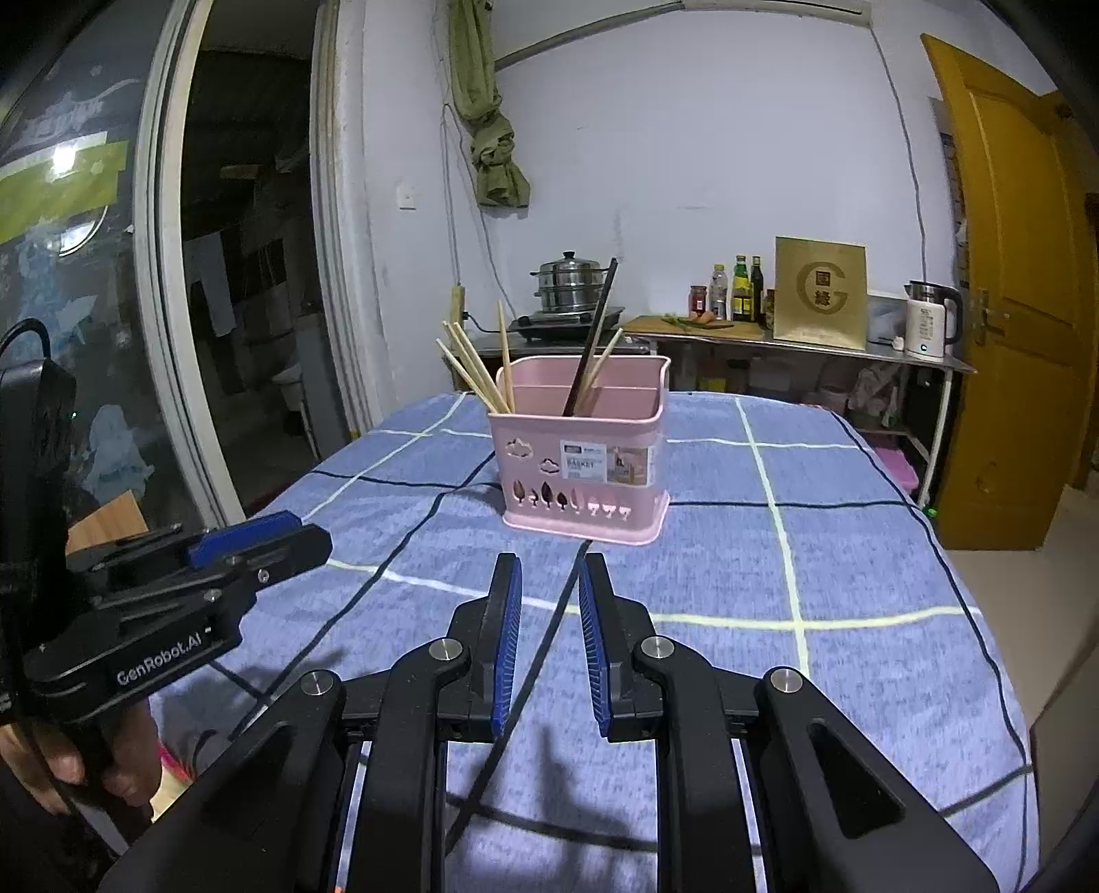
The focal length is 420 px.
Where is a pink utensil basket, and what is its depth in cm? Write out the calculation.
Location: (578, 475)
Endpoints: (495, 448), (660, 450)
Apparent span = sqrt((660 - 495)**2 + (450 - 448)**2) = 165 px
Actual span ~ 14.1 cm
Depth = focal length * actual span / apparent span = 420 * 14.1 / 165 = 35.9 cm
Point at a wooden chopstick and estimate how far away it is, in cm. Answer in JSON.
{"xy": [505, 354], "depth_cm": 37.7}
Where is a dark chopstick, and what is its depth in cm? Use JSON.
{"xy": [574, 392], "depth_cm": 34.2}
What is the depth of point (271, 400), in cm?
294.3
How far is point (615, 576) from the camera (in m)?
0.311
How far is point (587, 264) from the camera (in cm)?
136.4
